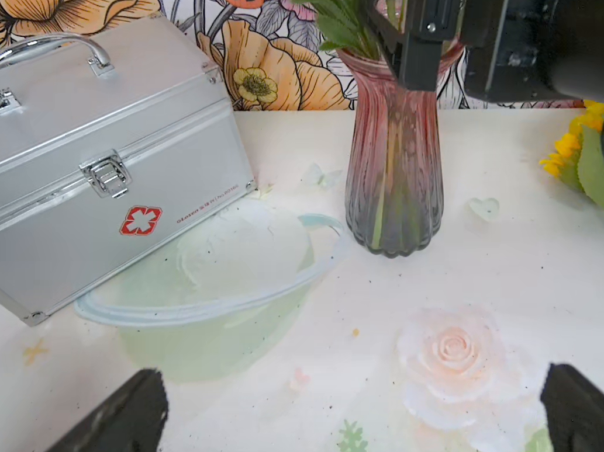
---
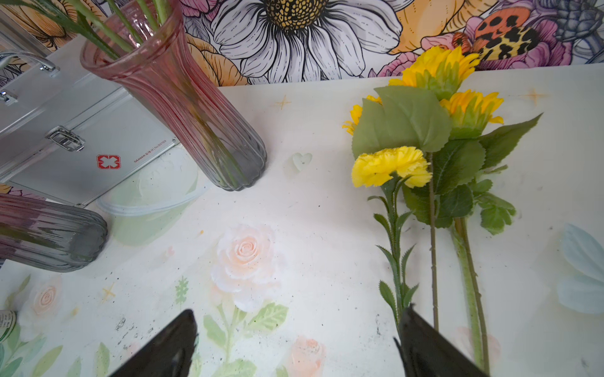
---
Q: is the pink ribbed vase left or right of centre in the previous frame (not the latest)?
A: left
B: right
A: B
